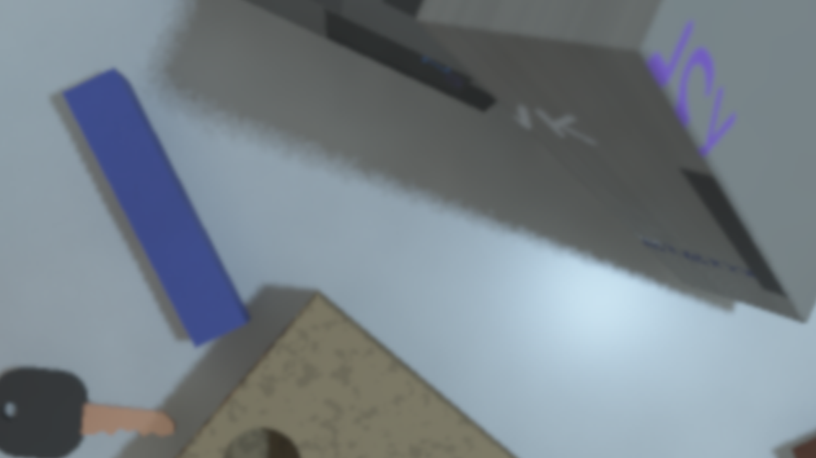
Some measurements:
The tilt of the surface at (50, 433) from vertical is 90 deg.
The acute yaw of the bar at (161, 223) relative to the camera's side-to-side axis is 64 deg.
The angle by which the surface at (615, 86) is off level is 90 deg.
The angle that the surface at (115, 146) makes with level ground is 0 deg.
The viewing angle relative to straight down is 6 deg.
